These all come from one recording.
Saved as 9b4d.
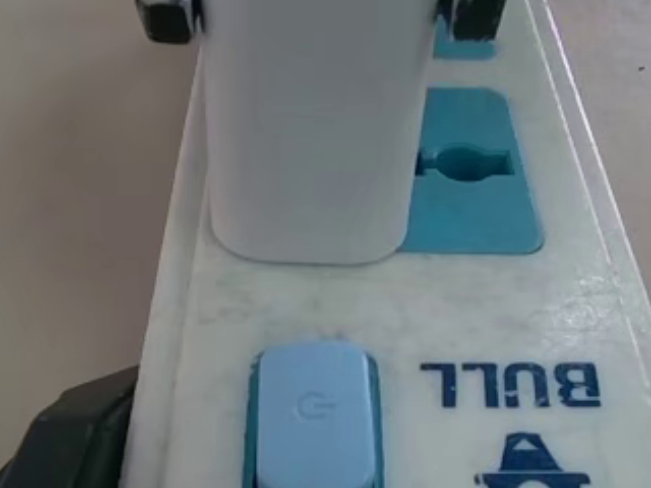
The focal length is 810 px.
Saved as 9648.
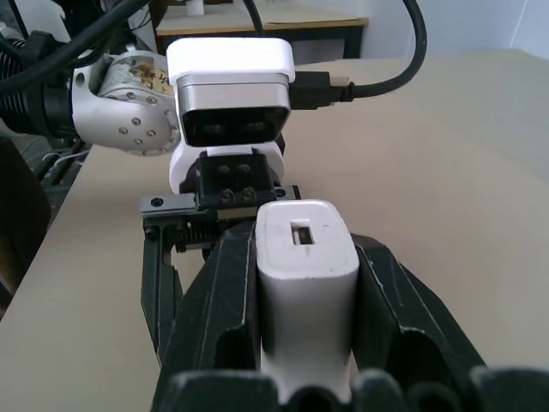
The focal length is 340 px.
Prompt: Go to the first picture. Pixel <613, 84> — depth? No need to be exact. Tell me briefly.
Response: Roughly 178 millimetres from the viewpoint.

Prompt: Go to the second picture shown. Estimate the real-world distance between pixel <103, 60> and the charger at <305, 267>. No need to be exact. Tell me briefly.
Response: Around 208 millimetres.

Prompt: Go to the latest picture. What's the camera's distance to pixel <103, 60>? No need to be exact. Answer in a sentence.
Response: It's about 211 millimetres away.

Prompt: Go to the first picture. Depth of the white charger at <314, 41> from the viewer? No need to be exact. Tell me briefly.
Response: Somewhere near 73 millimetres.

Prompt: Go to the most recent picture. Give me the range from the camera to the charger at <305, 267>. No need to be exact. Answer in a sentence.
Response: That's 70 millimetres.

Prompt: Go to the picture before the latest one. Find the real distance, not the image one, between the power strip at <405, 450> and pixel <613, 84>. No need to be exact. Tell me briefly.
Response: Just about 127 millimetres.

